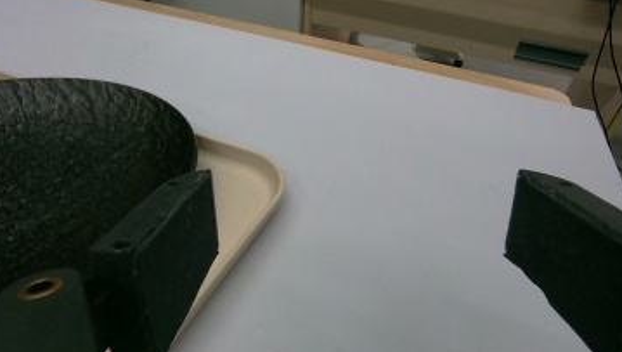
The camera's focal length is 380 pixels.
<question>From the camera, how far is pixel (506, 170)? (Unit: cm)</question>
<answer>26.2</answer>
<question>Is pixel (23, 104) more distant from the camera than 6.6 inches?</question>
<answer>yep</answer>
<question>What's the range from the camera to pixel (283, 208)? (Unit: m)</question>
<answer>0.222</answer>
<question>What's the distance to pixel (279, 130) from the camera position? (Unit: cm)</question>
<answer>28.7</answer>
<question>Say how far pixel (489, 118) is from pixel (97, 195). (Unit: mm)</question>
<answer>299</answer>
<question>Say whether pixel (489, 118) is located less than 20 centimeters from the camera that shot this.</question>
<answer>nope</answer>
